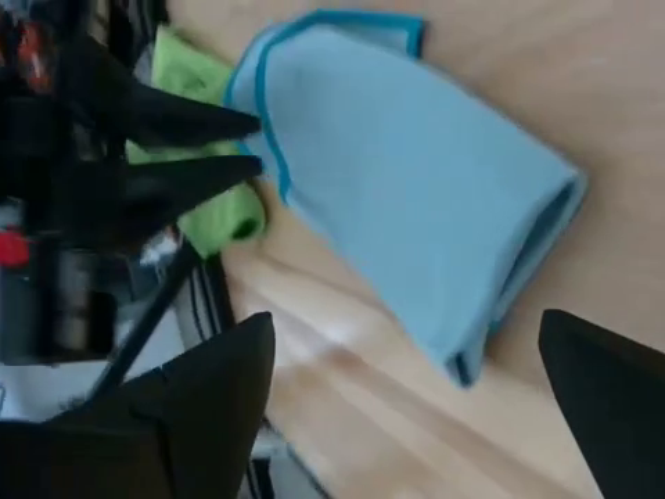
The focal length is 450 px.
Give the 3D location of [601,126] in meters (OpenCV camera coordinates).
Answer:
(0.077, -0.035, 0.123)

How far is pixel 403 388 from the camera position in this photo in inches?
10.14

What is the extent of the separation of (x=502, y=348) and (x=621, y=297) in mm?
59

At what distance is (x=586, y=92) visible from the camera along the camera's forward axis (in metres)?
0.124

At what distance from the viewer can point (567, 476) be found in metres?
0.165

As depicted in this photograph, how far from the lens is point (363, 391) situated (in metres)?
0.306

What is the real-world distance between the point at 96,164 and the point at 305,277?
0.185 m

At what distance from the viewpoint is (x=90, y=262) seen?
0.202 m

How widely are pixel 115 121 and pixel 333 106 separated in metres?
0.095

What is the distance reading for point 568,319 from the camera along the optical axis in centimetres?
9.5

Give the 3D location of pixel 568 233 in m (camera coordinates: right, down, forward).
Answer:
(0.076, -0.005, 0.140)

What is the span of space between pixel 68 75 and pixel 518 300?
0.667 feet

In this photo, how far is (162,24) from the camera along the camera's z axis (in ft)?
1.596

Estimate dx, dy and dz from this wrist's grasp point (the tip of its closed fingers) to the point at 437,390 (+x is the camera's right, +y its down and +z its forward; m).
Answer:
(0.036, 0.054, 0.120)

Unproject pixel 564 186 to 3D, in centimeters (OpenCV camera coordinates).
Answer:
(6.8, -1.9, 12.7)

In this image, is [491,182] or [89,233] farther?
[89,233]

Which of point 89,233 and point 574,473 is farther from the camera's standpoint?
point 89,233

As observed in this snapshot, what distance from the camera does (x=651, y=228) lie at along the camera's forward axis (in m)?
0.117

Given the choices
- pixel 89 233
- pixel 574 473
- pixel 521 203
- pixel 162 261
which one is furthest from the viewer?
pixel 162 261

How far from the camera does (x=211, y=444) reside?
7.4cm

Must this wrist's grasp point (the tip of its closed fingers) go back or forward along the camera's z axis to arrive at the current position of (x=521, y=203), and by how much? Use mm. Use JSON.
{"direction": "forward", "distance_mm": 29}

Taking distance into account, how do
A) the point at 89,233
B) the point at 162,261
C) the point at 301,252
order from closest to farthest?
the point at 89,233 → the point at 301,252 → the point at 162,261

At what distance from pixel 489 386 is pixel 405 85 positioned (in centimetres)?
13.2

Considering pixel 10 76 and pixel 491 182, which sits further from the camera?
pixel 10 76

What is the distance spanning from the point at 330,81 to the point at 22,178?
0.133 metres

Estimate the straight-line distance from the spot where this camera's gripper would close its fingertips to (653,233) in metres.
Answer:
0.075

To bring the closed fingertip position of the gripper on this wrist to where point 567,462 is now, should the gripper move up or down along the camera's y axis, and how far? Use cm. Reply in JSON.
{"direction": "down", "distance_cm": 6.2}
